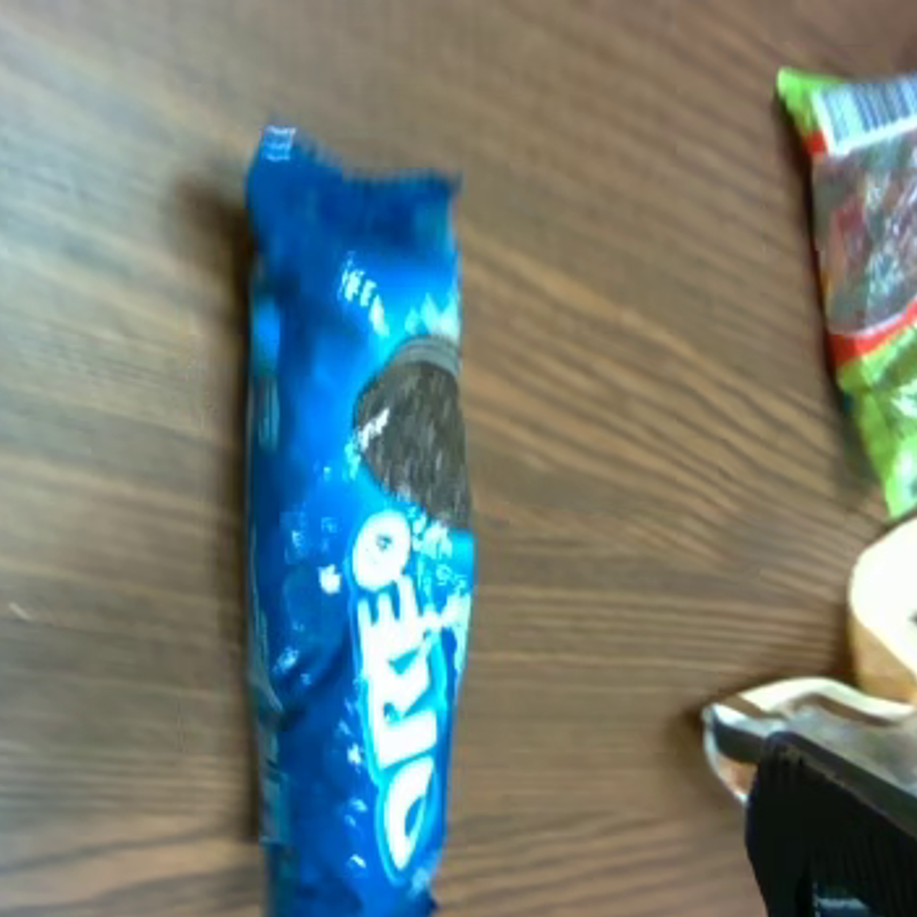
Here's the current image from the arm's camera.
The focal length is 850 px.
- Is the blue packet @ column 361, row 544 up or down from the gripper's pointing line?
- down
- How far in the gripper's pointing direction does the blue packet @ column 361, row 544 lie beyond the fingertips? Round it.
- 9 cm
